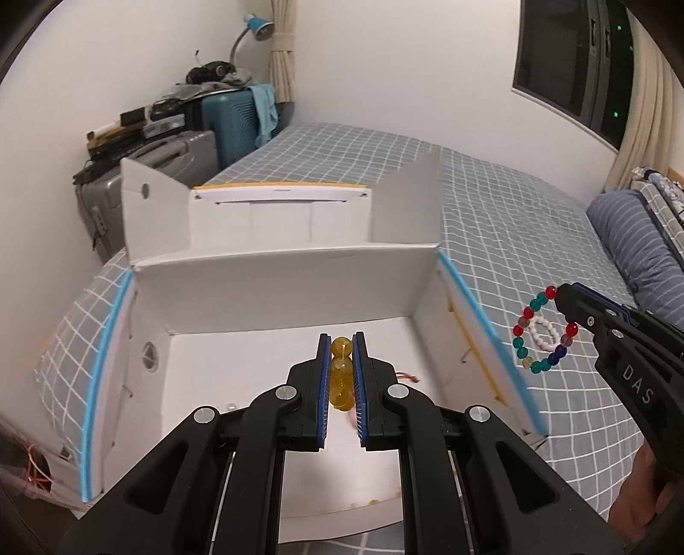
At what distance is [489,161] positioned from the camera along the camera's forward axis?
0.97 metres

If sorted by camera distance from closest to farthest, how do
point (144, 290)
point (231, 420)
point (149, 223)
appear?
point (231, 420), point (144, 290), point (149, 223)

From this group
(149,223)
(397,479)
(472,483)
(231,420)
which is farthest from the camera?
(149,223)

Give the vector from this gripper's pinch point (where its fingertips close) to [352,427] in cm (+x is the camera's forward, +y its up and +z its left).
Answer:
(10.7, -11.6, -1.2)

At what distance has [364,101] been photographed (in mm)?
959

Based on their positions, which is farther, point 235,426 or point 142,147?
point 142,147

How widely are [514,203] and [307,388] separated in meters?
0.98

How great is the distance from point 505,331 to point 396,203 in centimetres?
26.6

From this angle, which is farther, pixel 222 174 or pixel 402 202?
pixel 222 174

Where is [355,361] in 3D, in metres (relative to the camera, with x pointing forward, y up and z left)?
(0.097, -0.031, -0.006)

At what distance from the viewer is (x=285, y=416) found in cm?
6.8

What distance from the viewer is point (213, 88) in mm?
672

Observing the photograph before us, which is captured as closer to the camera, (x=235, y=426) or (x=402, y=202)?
(x=235, y=426)

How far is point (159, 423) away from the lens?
0.20 m

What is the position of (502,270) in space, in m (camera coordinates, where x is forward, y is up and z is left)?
(0.475, 0.021, -0.341)

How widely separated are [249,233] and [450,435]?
1.448ft

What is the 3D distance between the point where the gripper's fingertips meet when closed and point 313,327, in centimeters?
19.8

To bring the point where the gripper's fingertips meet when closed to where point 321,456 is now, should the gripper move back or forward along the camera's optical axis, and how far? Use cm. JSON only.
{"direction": "forward", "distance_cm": 8.1}

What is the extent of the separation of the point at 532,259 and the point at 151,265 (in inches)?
29.28

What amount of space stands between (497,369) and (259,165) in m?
0.81

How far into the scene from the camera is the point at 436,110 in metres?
0.90

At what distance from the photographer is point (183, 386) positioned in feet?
0.79

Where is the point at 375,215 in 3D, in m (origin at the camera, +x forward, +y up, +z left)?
(0.475, 0.120, -0.066)

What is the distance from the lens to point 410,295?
1.052ft

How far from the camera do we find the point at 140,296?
21.3 centimetres

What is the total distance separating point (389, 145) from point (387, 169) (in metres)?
0.19

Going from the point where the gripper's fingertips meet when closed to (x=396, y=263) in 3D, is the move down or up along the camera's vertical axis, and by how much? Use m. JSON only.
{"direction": "up", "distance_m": 0.052}
